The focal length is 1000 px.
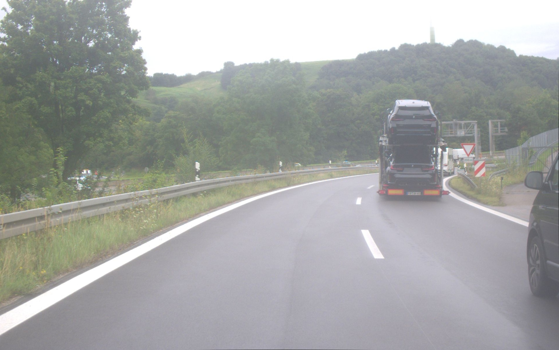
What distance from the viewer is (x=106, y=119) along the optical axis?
35.7 m

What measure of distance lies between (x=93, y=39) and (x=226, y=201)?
10454 mm

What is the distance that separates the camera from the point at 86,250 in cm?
1375

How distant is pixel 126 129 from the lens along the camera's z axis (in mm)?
36577

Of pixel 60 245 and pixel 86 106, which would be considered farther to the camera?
pixel 86 106

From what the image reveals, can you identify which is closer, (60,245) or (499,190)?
(60,245)

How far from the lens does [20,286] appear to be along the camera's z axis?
10754mm

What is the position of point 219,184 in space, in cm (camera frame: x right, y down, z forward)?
(-189, 43, 3251)

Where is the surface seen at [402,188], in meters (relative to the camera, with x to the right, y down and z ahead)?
(4.44, 0.62, 35.50)

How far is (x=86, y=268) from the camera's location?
44.0 feet

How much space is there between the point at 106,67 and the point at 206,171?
9.44 m

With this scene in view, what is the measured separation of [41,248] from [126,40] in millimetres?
25688

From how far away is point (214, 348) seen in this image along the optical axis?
25.9 ft

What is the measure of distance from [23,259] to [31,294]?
4.64ft

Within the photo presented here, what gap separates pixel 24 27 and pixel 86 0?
2588mm

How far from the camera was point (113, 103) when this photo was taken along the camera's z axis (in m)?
36.0

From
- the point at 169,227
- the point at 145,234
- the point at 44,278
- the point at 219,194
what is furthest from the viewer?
the point at 219,194

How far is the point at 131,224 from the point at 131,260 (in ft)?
9.78

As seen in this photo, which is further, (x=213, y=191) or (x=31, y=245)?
(x=213, y=191)

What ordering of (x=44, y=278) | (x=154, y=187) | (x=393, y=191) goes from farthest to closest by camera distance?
(x=393, y=191) > (x=154, y=187) > (x=44, y=278)

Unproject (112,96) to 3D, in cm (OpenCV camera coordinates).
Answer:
(-596, -268, 3592)

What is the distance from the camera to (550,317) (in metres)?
9.81

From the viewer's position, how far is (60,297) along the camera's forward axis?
10672 millimetres
